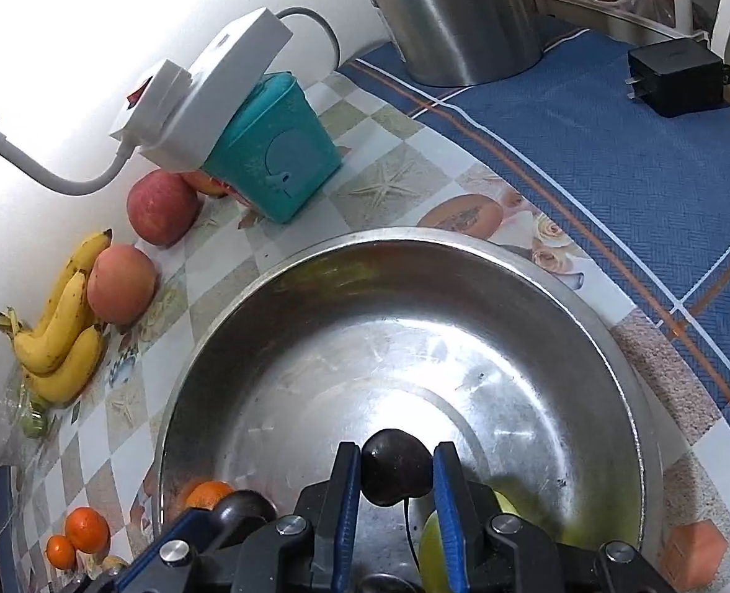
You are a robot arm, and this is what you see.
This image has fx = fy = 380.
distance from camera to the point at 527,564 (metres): 0.06
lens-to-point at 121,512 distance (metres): 0.22
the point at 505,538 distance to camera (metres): 0.07
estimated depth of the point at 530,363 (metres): 0.14
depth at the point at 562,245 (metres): 0.17
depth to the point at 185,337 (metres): 0.26
